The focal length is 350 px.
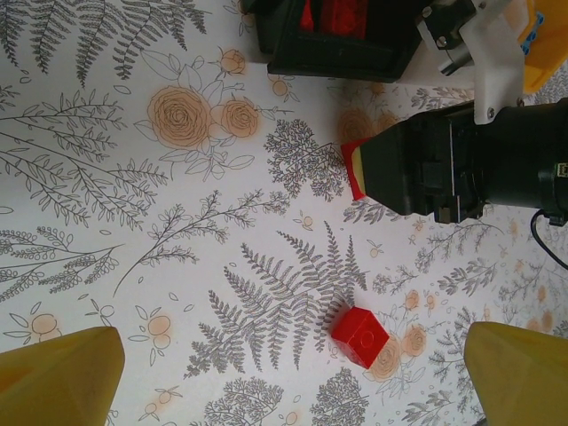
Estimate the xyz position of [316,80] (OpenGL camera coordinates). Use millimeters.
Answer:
(24, 107, -277)

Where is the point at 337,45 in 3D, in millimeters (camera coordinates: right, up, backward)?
(34, 114, -233)

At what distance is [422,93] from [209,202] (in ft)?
0.817

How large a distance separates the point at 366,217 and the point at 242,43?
167 millimetres

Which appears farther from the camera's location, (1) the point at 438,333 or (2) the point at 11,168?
(1) the point at 438,333

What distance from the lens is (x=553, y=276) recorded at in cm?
46.7

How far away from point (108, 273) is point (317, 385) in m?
0.171

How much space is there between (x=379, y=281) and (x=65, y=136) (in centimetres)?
25.3

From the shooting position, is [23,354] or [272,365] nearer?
[23,354]

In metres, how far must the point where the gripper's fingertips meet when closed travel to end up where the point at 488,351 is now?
0.049

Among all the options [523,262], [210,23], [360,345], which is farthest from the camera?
[523,262]

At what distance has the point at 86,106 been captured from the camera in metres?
0.193

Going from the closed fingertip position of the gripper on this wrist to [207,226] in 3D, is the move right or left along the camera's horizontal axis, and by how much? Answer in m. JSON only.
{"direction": "left", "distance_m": 0.054}

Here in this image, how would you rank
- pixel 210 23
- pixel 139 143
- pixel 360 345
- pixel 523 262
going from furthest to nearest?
pixel 523 262 > pixel 360 345 > pixel 210 23 > pixel 139 143

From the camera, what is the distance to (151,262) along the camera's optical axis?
20.6 centimetres

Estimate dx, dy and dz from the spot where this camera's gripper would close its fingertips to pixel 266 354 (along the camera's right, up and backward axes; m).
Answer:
(-0.016, -0.064, -0.148)

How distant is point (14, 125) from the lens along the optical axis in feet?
0.577

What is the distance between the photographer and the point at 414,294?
0.322 meters

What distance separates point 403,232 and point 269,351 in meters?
0.163

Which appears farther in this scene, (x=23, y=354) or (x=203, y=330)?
(x=203, y=330)

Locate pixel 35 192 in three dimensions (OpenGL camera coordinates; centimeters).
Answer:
(-13.1, 1.1, -17.8)

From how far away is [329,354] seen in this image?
0.269m

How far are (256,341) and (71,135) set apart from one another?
0.559 feet

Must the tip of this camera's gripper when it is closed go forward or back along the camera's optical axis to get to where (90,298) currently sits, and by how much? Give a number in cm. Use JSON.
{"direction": "forward", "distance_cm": 9.5}

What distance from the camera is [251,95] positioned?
0.808 ft

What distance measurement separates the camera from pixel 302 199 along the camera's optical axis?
26.4 cm

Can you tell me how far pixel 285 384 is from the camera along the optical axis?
24.8 centimetres
